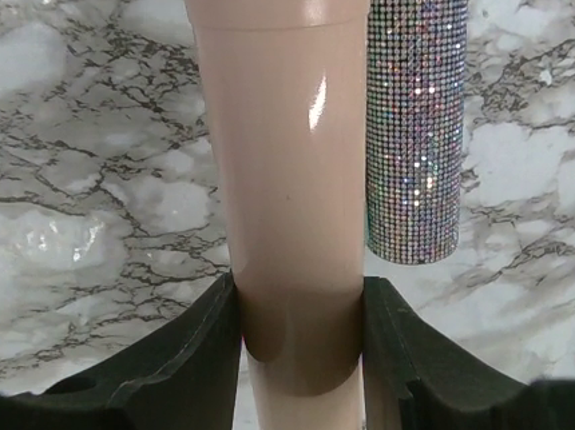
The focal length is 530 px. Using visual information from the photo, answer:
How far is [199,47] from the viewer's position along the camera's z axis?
10.0 cm

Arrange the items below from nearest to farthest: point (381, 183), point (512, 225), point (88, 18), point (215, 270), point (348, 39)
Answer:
point (348, 39)
point (88, 18)
point (381, 183)
point (215, 270)
point (512, 225)

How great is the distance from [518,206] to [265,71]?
0.203 meters

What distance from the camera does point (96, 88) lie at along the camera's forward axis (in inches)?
7.29

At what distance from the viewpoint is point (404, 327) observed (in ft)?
0.326

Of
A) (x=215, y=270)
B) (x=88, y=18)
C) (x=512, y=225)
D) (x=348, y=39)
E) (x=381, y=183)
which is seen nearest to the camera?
(x=348, y=39)

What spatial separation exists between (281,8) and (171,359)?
0.061 metres

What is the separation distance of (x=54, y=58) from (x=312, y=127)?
4.68 inches

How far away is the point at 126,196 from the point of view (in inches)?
7.95

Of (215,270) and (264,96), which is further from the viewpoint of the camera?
(215,270)

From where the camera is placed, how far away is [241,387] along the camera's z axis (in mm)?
250

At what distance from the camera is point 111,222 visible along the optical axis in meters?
0.204

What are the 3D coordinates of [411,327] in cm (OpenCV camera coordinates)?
(2.4, 2.2, 9.9)

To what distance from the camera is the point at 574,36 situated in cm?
22.8

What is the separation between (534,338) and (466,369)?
252 mm

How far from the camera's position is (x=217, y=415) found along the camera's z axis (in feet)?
0.340

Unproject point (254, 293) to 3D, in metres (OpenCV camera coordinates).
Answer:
(-0.007, 0.018, 0.123)

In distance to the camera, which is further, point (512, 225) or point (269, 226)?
point (512, 225)

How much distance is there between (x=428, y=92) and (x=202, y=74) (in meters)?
0.103

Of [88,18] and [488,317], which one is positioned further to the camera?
[488,317]

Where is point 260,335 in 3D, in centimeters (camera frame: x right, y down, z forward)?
(-0.7, 3.0, 12.9)

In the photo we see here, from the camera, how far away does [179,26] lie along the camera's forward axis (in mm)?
184
